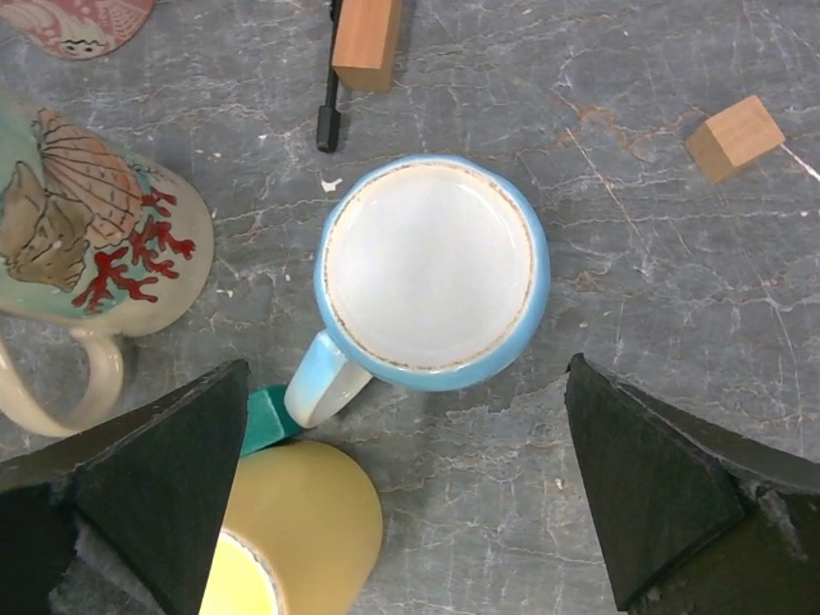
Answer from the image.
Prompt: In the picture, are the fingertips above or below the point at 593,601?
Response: above

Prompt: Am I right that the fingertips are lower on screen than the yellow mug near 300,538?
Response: no

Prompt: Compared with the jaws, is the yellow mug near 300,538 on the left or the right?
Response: left

